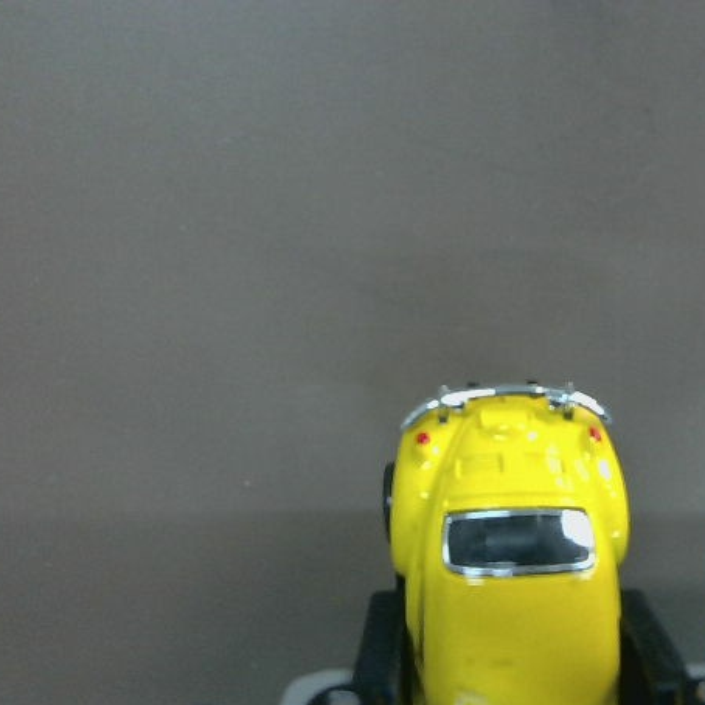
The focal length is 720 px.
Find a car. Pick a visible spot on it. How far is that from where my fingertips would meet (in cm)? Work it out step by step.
Where the fingertips would meet: pixel (508, 637), depth ≈ 16.0 cm
Car: pixel (507, 516), depth ≈ 12.5 cm
Forward = object depth - fingertip depth = 12.5 - 16.0 = -3.5 cm
Right of the fingertips ≈ -0.3 cm
Down from the fingertips ≈ -3.4 cm
Distance = sqrt(forward^2 + right^2 + down^2) = sqrt((-3.5)^2 + (-0.3)^2 + (-3.4)^2) = 4.9 cm
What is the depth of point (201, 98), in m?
0.153
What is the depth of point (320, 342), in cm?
16.5
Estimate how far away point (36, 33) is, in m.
0.149
